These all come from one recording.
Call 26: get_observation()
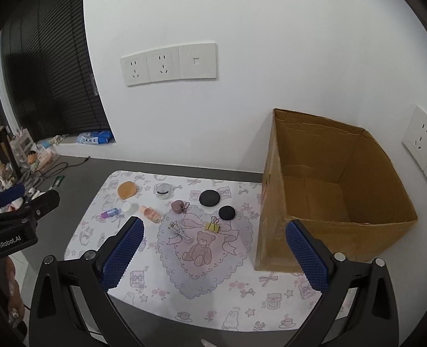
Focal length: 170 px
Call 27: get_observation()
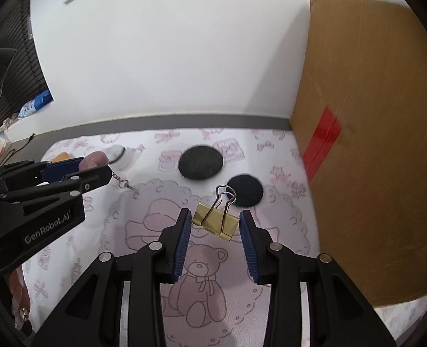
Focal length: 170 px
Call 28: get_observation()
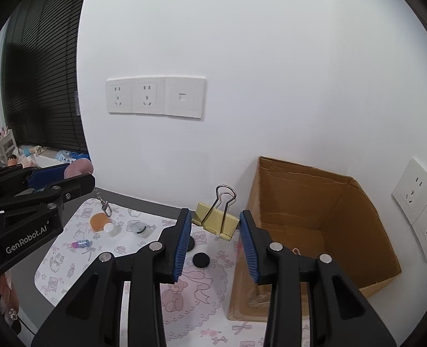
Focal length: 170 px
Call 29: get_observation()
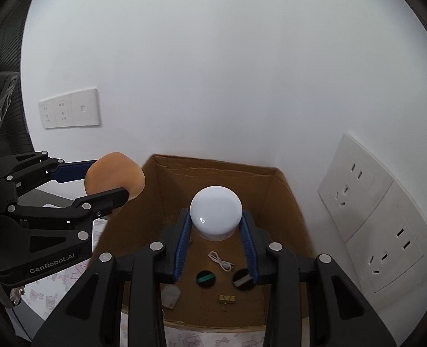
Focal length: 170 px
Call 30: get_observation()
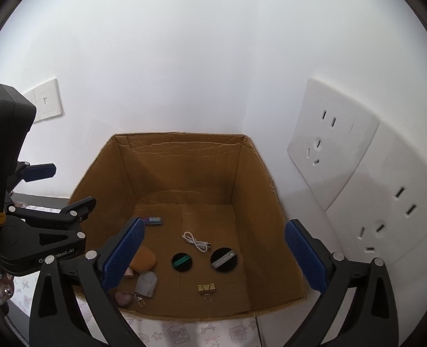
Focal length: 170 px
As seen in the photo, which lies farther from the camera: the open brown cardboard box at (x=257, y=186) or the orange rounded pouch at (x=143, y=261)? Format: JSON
{"answer": "orange rounded pouch"}
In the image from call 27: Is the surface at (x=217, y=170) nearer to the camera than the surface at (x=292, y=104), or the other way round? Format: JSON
{"answer": "surface at (x=217, y=170)"}
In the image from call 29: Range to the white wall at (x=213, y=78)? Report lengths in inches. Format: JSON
{"answer_in": 10.5}
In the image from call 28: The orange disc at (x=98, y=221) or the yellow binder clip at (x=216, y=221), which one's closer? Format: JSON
{"answer": "yellow binder clip"}
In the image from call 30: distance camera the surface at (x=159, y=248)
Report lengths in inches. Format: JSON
{"answer_in": 13.3}
